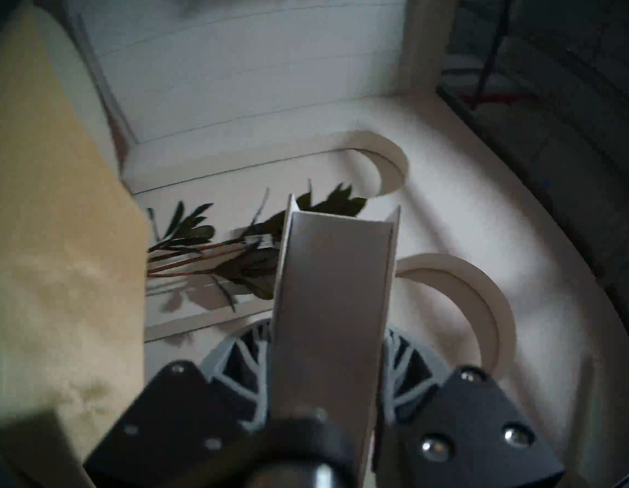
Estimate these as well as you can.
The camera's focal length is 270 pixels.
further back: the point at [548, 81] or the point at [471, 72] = point at [471, 72]
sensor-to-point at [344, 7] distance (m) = 1.82
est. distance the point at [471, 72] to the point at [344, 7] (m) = 1.71
